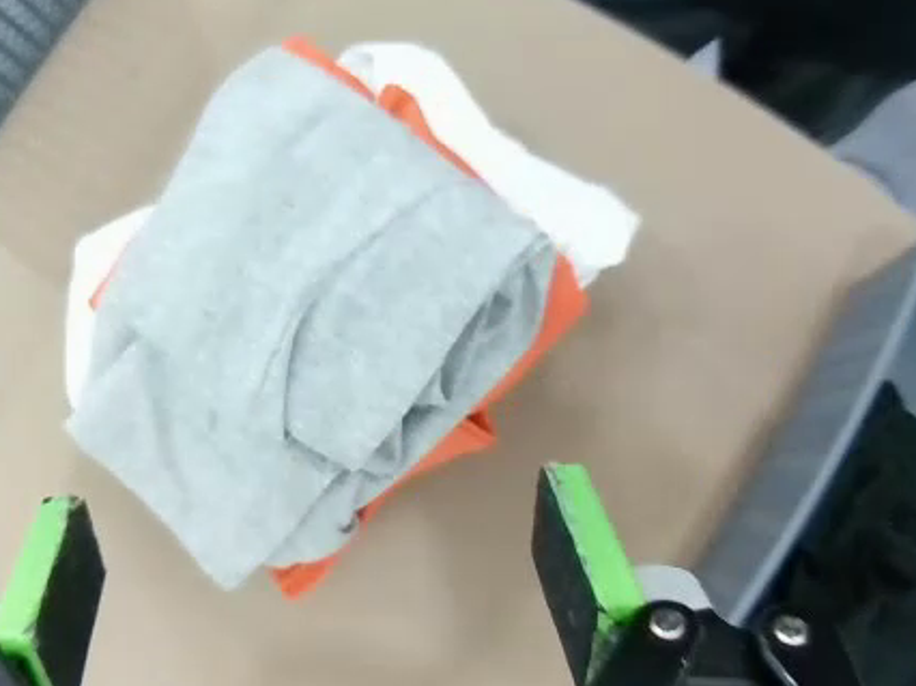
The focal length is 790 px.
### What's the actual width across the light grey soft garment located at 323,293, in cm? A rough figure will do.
Approximately 17cm

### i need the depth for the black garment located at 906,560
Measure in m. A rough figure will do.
Approximately 0.31m

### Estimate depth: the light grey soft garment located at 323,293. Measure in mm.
Approximately 329mm

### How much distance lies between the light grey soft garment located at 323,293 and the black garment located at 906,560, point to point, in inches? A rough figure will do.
Approximately 13in

